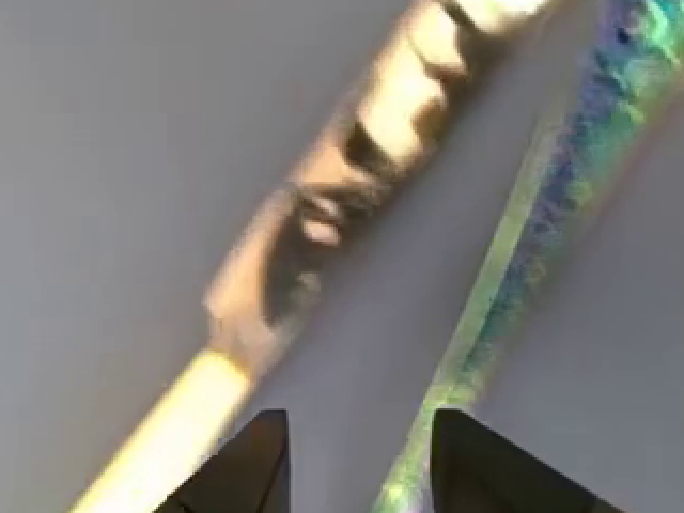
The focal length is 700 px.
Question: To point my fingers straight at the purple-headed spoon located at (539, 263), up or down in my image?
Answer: up

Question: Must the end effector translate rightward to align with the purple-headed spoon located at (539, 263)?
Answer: yes

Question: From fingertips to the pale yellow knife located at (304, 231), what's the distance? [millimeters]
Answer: about 47 mm

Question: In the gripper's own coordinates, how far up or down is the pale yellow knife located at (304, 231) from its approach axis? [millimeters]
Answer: 24 mm up

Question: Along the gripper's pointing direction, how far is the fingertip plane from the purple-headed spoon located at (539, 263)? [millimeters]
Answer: about 27 mm

